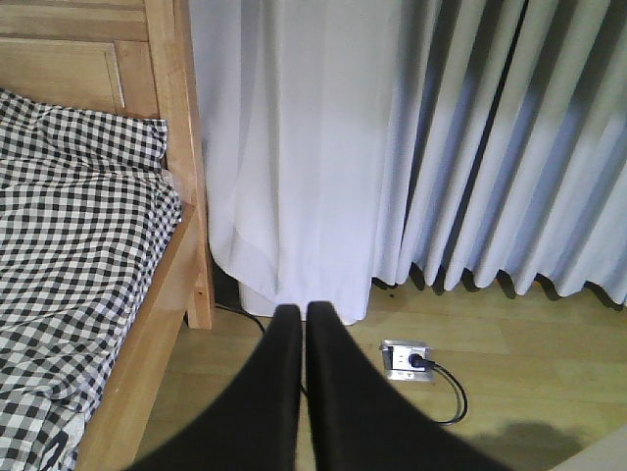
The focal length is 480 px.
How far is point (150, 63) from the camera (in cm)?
91.8
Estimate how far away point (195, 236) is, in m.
1.09
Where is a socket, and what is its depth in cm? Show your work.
Pixel: (395, 350)
Opposite edges: (406, 380), (407, 340)
Size in the image = √((407 - 406)² + (380 - 340)²) = 40 px
Physical size ≈ 10.6 cm
Depth = focal length × physical size / size in the image = 480 × 10.6 / 40 = 127.2 cm
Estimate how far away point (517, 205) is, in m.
1.29
